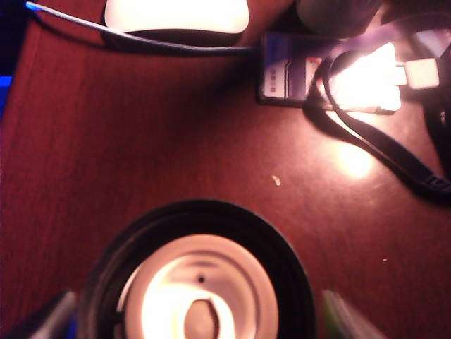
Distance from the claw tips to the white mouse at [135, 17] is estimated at 8.9 inches.
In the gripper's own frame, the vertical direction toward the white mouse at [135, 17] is up.
